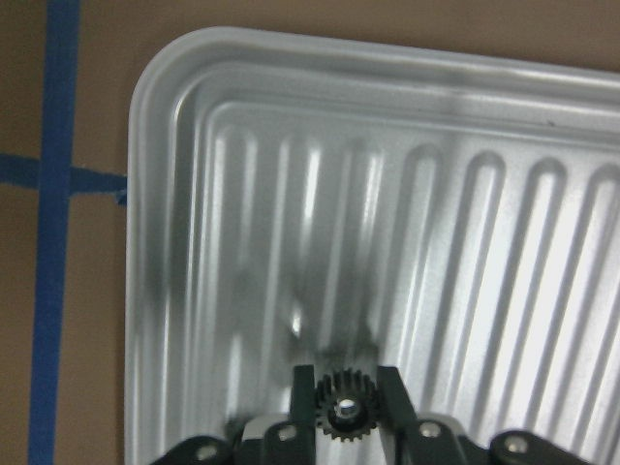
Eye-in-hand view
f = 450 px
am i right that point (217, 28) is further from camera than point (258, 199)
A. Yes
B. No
B.

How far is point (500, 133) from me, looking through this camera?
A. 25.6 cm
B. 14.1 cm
B.

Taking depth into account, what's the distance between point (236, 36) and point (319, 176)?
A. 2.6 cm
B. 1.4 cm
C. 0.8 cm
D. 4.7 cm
D.

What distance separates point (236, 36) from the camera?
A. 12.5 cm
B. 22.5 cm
A.

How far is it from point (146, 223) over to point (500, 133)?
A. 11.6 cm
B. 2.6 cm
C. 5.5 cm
A.

